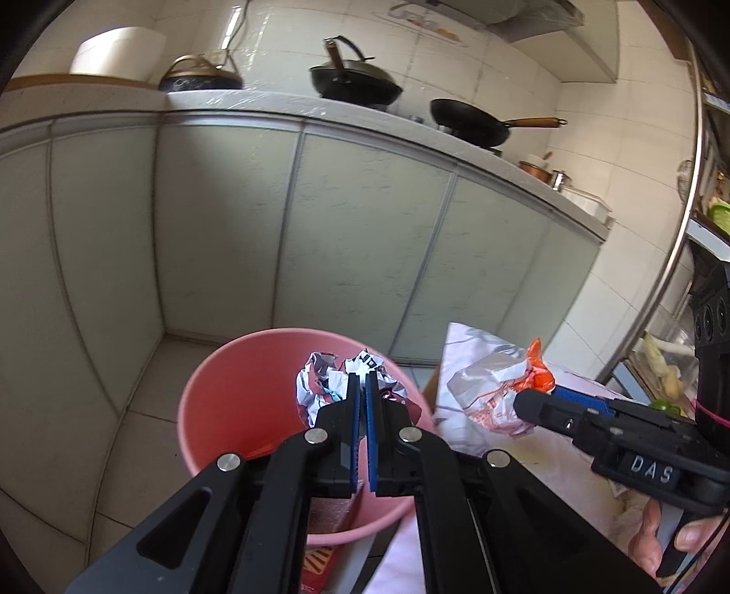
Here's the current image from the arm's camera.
Q: Compare the pink bin at pixel column 228, row 402 with the crumpled printed wrapper at pixel column 320, row 379: which one is closer to the camera?
A: The crumpled printed wrapper.
Q: Compare the pale flowered cloth at pixel column 466, row 338 with pixel column 158, row 224: which one is closer to the camera?
A: The pale flowered cloth at pixel column 466, row 338.
Q: Compare pixel column 537, row 357 with pixel column 229, row 218: which one is closer to the camera?
A: Pixel column 537, row 357.
Q: Compare pixel column 276, row 248 with pixel column 240, row 342: which one is closer to the camera?
A: Pixel column 240, row 342.
Q: Compare pixel column 357, row 314 with pixel column 528, row 380: which one is closer to the camera?
A: Pixel column 528, row 380.
Q: What's the 3D distance the pink bin at pixel column 228, row 402 to the crumpled printed wrapper at pixel column 320, row 379?
A: About 18.1 cm.
Q: Estimate how far the pale flowered cloth at pixel column 466, row 338 lies from pixel column 240, row 342 in the physical scene.
A: About 29.5 cm.
